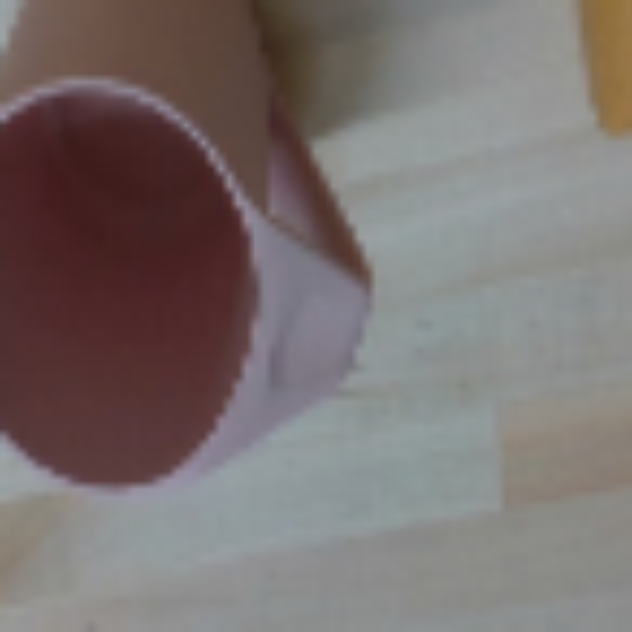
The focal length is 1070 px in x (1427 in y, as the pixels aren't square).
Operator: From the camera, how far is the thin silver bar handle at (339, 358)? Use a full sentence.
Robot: No thin silver bar handle in view, so I can't say.
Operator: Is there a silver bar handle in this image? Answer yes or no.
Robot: no
